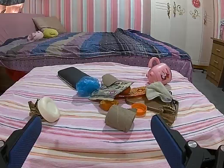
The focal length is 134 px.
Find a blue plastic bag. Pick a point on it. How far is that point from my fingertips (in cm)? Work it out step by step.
Where the fingertips would meet: at (95, 113), depth ~ 13.1 cm
Blue plastic bag: at (87, 86), depth ~ 36.8 cm
Forward = object depth - fingertip depth = 36.8 - 13.1 = 23.7 cm
Right of the fingertips ~ -2.1 cm
Down from the fingertips ~ -1.6 cm
Straight-line distance = sqrt(forward**2 + right**2 + down**2) = sqrt(23.7**2 + (-2.1)**2 + (-1.6)**2) = 23.8 cm
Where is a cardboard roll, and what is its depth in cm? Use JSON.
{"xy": [119, 118], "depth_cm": 25.1}
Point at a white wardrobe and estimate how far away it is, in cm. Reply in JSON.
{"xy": [175, 10], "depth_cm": 188.9}
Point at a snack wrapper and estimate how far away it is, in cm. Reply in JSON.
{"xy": [111, 90], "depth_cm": 35.0}
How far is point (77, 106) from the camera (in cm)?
34.1
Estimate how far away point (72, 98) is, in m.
0.378
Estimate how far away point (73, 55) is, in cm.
101.8
